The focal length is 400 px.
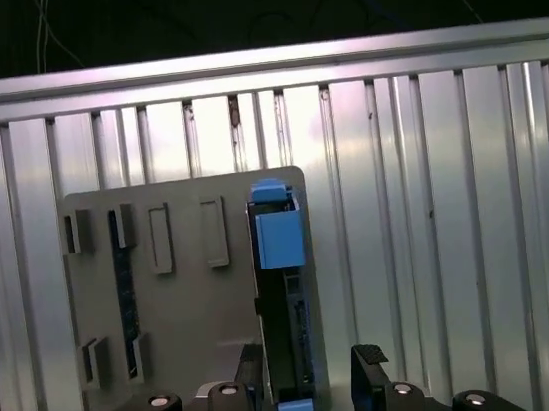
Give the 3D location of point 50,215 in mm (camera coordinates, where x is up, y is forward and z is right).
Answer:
(-9, 349, -196)

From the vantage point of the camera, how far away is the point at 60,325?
0.349 metres

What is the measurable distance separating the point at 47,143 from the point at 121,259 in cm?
12.5

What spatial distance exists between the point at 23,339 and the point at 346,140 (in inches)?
13.16

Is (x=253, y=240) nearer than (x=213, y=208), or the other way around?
(x=253, y=240)

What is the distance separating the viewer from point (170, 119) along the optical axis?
349mm

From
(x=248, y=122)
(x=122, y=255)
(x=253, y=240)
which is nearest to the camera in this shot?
(x=253, y=240)

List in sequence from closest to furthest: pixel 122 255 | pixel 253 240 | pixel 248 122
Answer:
1. pixel 253 240
2. pixel 122 255
3. pixel 248 122

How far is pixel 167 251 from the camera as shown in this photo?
332mm

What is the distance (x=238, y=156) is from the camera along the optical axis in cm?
35.1

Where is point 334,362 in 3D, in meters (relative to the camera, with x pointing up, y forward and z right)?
(-0.139, 0.348, 0.053)

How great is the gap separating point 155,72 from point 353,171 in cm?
19.4

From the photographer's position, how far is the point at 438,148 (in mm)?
349

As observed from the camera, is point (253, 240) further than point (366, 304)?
No

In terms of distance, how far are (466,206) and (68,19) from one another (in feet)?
4.215

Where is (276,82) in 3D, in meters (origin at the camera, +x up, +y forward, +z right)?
(0.108, 0.349, 0.002)

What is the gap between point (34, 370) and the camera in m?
0.350

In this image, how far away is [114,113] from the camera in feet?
1.147

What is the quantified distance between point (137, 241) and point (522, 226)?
1.116 feet

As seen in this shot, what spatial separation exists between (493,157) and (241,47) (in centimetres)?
98.9

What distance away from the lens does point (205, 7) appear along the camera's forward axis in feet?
3.899

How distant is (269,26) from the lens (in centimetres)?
118.5
